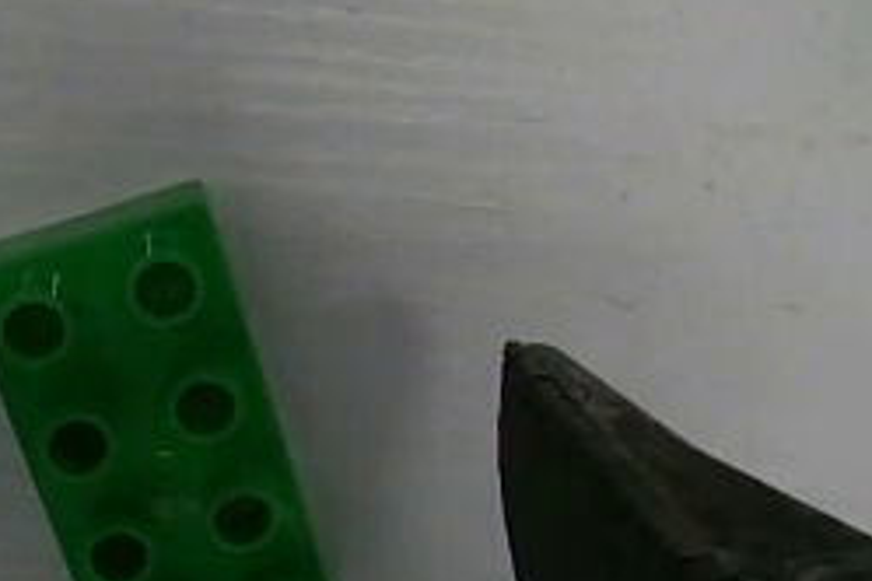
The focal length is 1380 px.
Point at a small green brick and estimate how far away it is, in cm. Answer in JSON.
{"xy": [110, 327], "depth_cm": 16.5}
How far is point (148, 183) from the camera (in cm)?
17.2
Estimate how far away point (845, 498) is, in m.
0.194
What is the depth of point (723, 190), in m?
0.178
